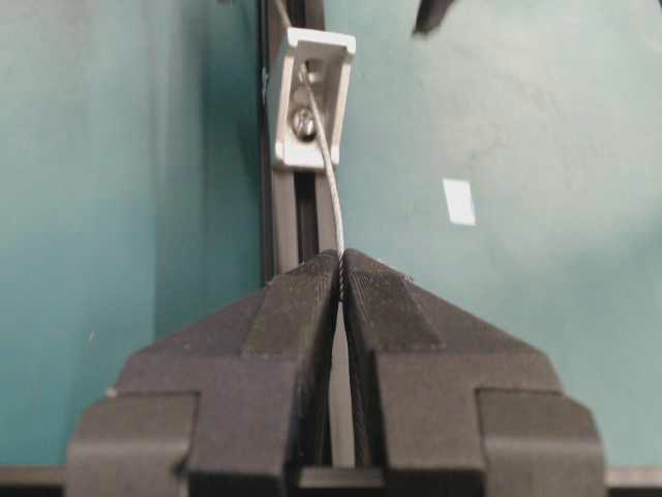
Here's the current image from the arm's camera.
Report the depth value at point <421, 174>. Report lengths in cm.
About 24.5 centimeters
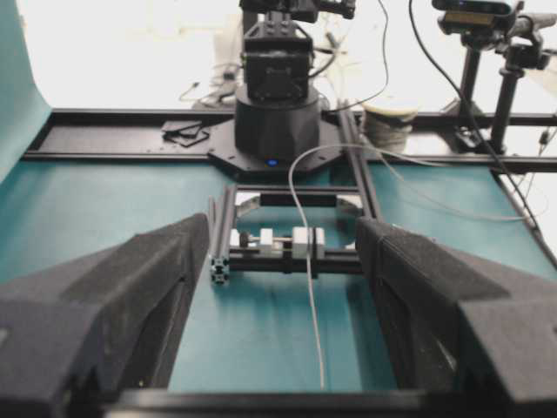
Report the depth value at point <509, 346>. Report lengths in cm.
About 8.9 centimeters
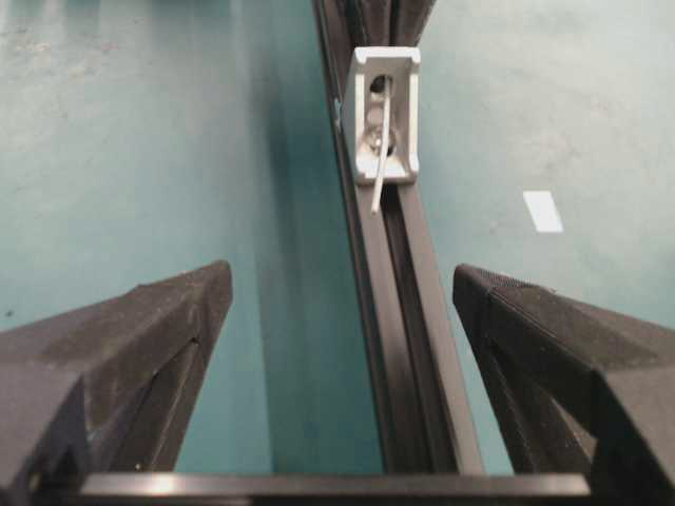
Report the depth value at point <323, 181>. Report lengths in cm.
About 24.1 centimeters
